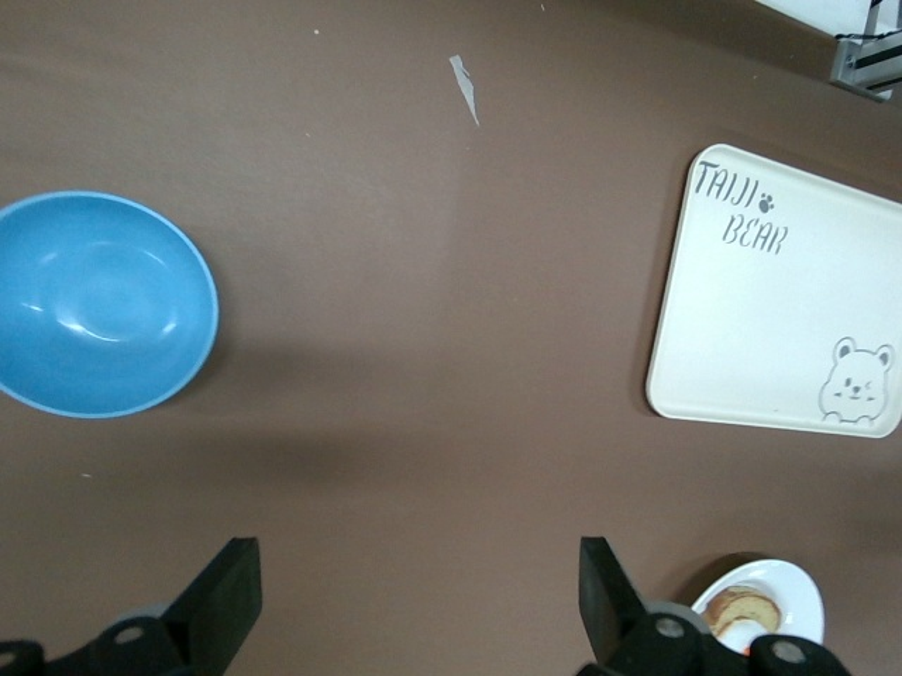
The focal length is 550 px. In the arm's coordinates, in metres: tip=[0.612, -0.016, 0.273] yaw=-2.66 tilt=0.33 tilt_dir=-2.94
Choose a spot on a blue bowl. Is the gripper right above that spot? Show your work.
Blue bowl: at (110, 306)
Spot straight below the gripper: (329, 366)
Gap right in the picture ≈ -0.140 m
Gap up in the picture ≈ 0.056 m
Picture right, in the arm's axes = (cos(yaw), sin(yaw)) = (cos(-2.66), sin(-2.66)) = (-0.886, -0.463)
Picture up, in the arm's axes = (-sin(yaw), cos(yaw)) = (0.463, -0.886)
Move = gap right × picture right + gap up × picture up = -0.140 × (-0.886, -0.463) + 0.056 × (0.463, -0.886) = (0.150, 0.015) m
Goal = tip + move = (0.612, -0.016) + (0.150, 0.015) = (0.762, -0.001) m
Length of the move = √(0.150² + 0.015²) = 0.151 m
Lined up (within 0.02 m)? 0.151 ≥ 0.02, so no
